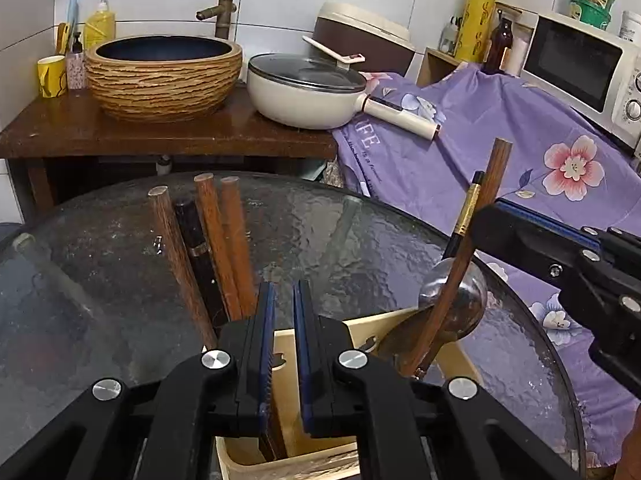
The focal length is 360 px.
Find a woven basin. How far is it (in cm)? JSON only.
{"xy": [143, 78], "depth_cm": 62.5}
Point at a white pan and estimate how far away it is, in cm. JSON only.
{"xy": [297, 92], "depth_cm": 70.8}
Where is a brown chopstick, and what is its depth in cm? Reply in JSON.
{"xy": [413, 360], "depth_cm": 16.5}
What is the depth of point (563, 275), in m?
0.087
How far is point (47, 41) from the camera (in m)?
0.798
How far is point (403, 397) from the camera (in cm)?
6.4
